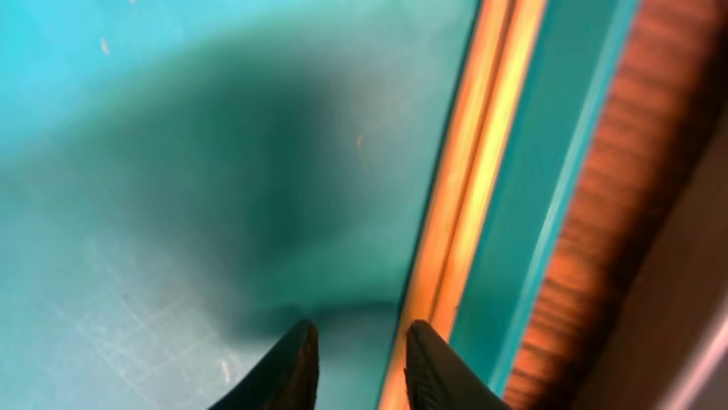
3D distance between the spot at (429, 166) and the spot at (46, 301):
104 mm
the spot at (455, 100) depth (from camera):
101 mm
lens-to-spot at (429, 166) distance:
103 mm
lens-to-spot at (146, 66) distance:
86 mm
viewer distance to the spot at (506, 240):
103 mm
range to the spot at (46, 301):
91 mm
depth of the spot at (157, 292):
95 mm
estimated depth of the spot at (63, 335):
93 mm
